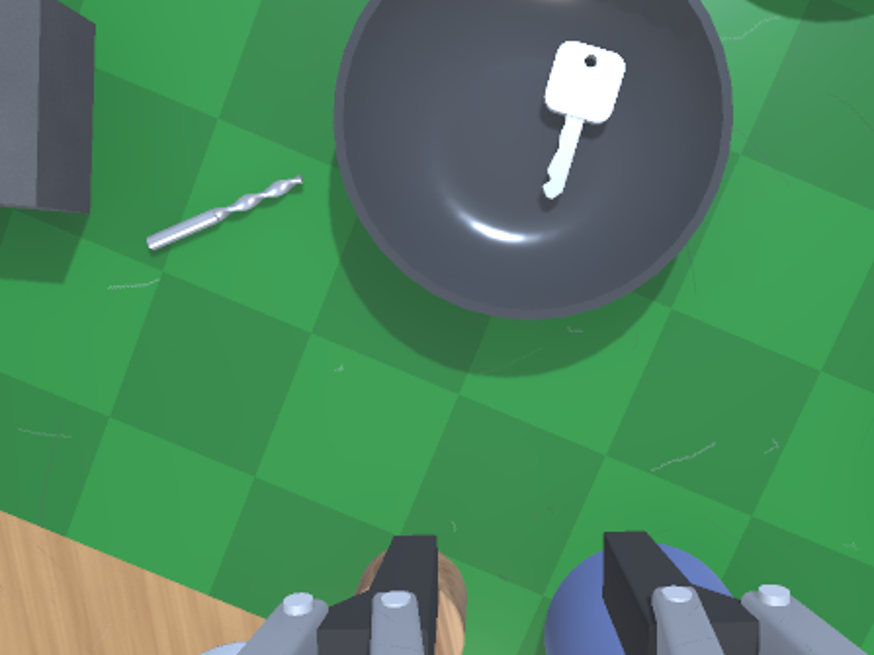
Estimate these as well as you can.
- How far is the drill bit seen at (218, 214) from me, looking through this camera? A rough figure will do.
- Roughly 26 cm.
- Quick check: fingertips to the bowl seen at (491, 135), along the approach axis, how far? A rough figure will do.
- About 11 cm.
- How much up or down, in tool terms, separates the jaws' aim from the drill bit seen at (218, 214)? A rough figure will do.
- Move 8 cm up.
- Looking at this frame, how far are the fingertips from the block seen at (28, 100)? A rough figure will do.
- The fingertips are 20 cm from the block seen at (28, 100).
